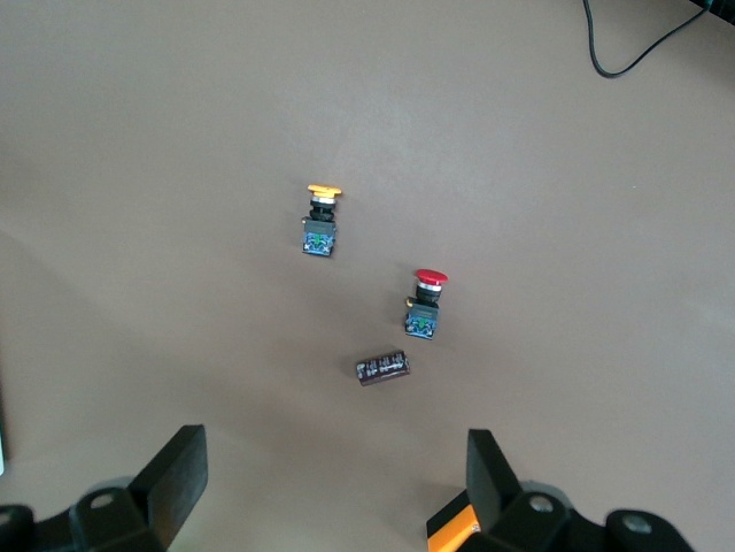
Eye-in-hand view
The red button at 426,301 sits on which side of the fingers, left or right?
Answer: right
The red button at 426,301 is how far from the camera?
Answer: 0.523 m
